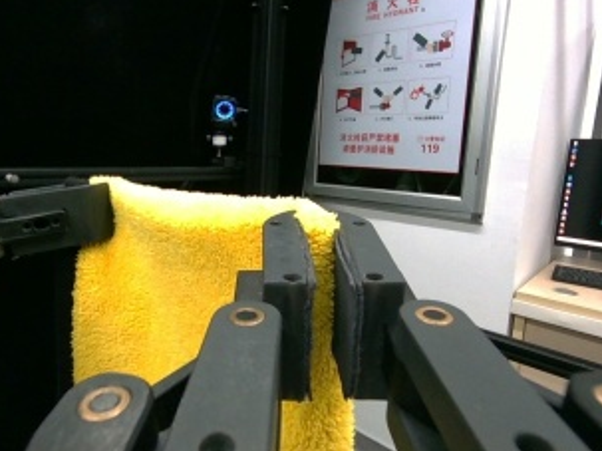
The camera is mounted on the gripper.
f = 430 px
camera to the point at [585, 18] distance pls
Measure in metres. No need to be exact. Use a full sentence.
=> The point at [585, 18] is at a depth of 1.3m.
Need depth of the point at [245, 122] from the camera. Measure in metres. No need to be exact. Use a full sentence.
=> The camera depth at the point at [245, 122] is 1.4m.
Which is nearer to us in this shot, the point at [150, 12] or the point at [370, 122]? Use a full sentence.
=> Of the point at [150, 12] and the point at [370, 122], the one in front from the camera's view is the point at [150, 12].
